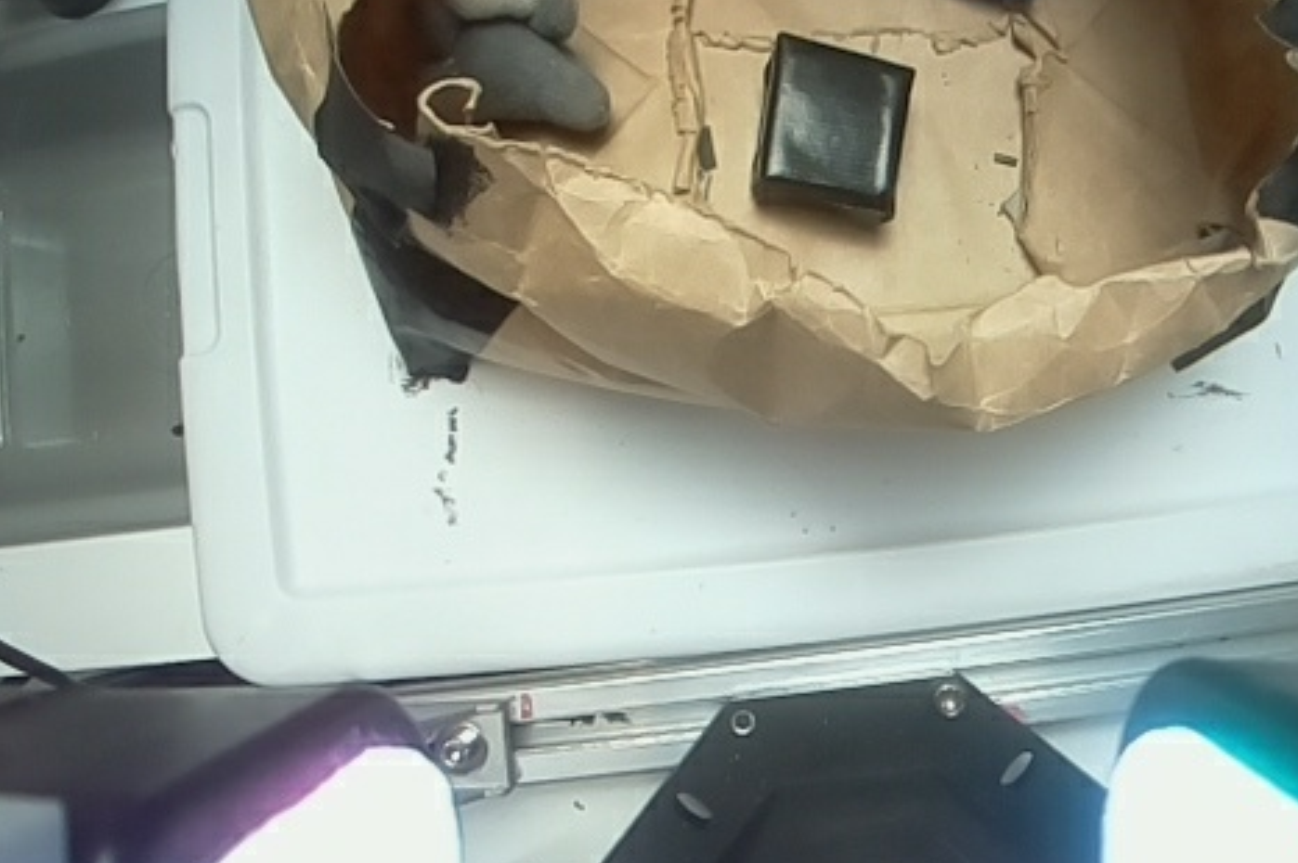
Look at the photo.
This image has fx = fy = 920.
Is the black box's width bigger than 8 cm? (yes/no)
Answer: No
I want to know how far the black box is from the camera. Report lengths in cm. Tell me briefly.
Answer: Somewhere near 27.0 cm.
